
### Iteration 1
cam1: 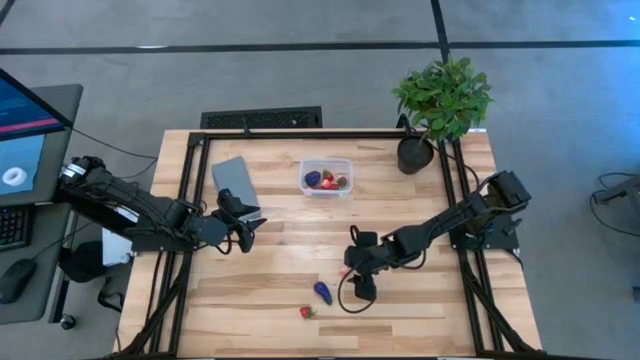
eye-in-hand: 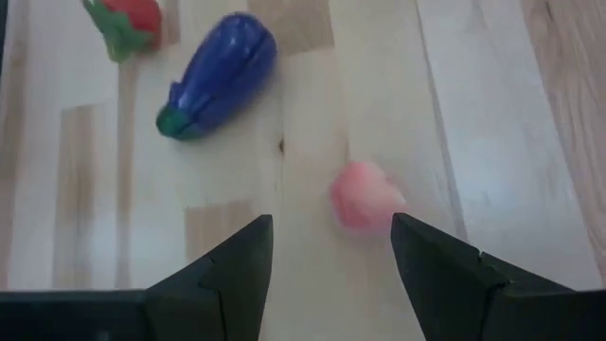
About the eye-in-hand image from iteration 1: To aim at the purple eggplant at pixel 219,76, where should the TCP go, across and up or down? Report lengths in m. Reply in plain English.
Aiming the tool tip at the purple eggplant at pixel 219,76 without moving forward requires 0.05 m to the left and 0.05 m up.

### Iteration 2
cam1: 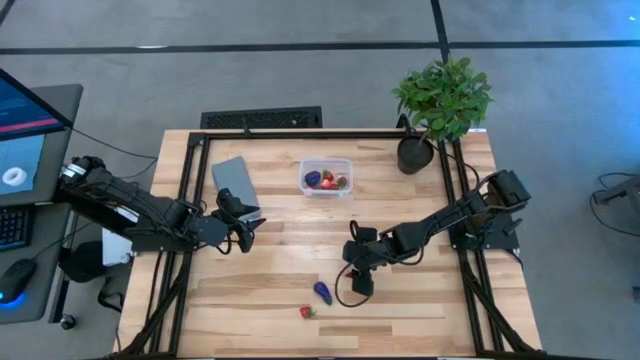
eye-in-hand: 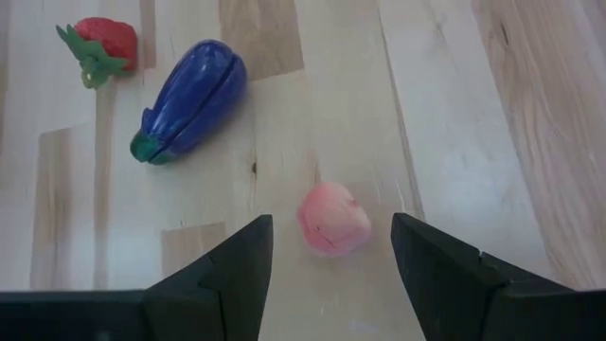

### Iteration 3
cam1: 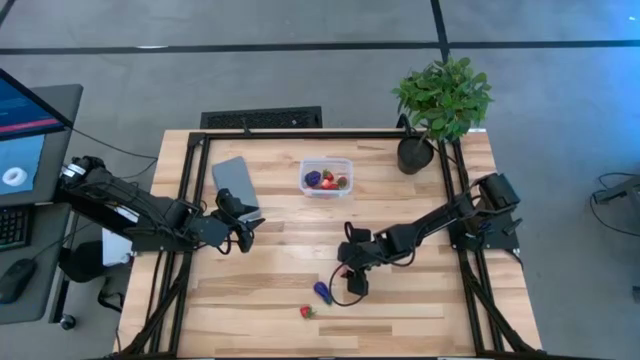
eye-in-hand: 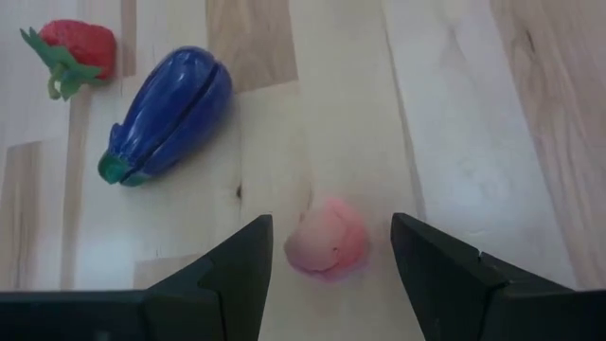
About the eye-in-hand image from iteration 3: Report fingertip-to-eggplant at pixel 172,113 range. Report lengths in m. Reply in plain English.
Measured at the fingertips, my distance to the eggplant at pixel 172,113 is 0.08 m.
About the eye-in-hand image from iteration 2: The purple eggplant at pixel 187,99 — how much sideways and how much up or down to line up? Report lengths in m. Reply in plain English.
Pointing the fingers straight at the purple eggplant at pixel 187,99 calls for a shift of 0.07 m to the left and 0.04 m up.
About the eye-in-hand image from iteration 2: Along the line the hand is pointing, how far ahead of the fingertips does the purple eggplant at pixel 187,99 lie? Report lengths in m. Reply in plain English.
Measured along the approach axis, the fingertips are short of the purple eggplant at pixel 187,99 by 0.05 m.
